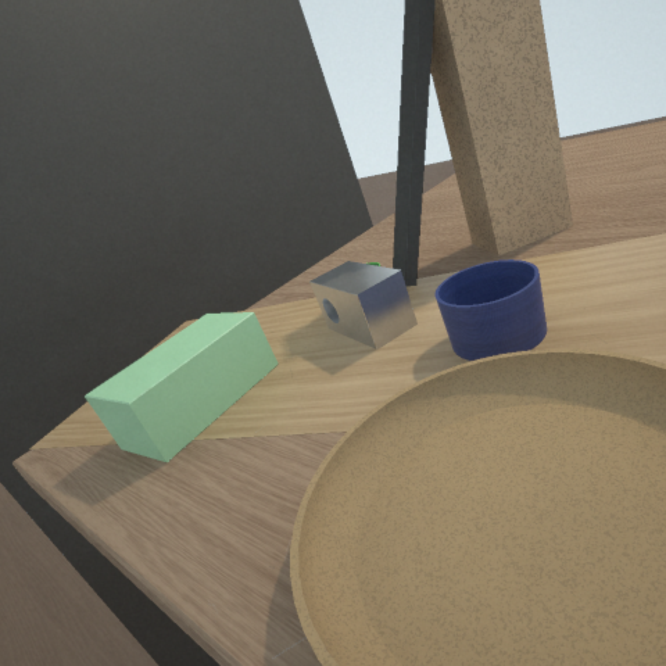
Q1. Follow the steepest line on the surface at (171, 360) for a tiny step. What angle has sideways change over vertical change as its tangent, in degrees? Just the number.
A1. 90

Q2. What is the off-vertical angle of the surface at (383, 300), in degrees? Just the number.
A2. 0

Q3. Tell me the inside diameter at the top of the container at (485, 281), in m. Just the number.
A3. 0.06

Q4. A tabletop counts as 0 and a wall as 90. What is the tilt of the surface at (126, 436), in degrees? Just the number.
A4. 90

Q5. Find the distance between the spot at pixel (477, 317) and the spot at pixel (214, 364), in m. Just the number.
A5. 0.18

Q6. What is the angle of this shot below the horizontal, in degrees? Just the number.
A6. 23

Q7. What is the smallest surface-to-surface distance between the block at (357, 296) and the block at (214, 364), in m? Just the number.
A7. 0.05

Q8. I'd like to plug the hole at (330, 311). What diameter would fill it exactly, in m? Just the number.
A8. 0.02

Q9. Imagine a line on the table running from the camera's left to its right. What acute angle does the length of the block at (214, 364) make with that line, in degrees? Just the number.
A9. 53

